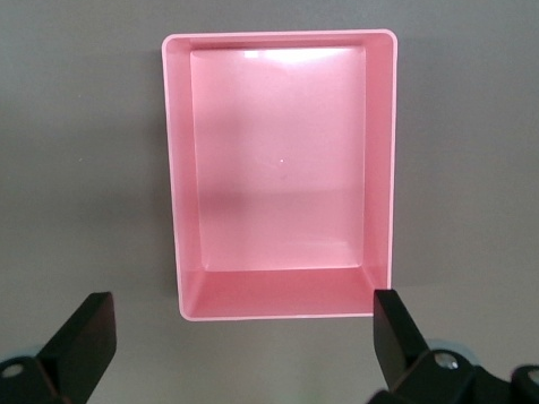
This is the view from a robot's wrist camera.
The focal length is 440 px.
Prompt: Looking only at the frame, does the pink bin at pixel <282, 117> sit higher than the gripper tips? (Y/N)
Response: Y

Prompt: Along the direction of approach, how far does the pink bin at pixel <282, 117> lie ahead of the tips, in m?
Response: 0.401

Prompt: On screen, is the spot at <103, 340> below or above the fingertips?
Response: below

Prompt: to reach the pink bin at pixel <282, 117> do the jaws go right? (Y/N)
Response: Y

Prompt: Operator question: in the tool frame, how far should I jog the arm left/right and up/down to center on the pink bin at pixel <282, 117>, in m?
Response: right by 0.026, up by 0.041

